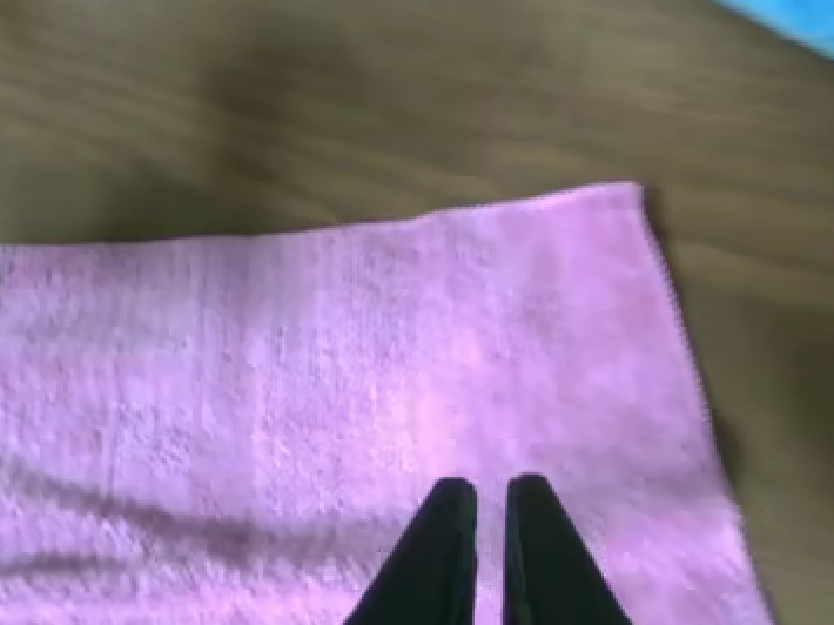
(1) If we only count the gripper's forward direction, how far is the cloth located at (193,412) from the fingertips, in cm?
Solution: About 16.6cm.
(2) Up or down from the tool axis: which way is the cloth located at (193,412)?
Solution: It's down in the gripper's frame.
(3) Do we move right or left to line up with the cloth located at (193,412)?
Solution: From what I can see, left.
